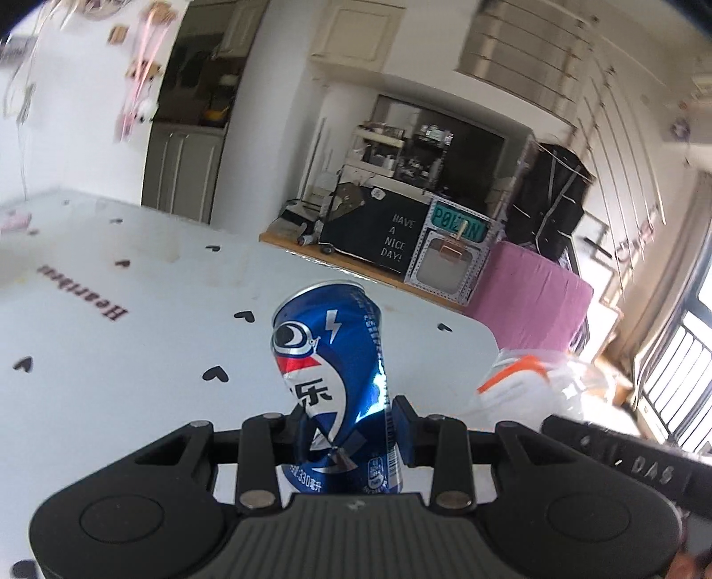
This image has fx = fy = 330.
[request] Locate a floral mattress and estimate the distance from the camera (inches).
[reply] The camera can't see the floral mattress from here.
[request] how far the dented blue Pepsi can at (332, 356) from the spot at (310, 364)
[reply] Just about 0.4 inches.
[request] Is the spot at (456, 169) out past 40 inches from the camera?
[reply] Yep.
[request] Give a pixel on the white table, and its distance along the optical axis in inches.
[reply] (134, 356), 10.4 inches
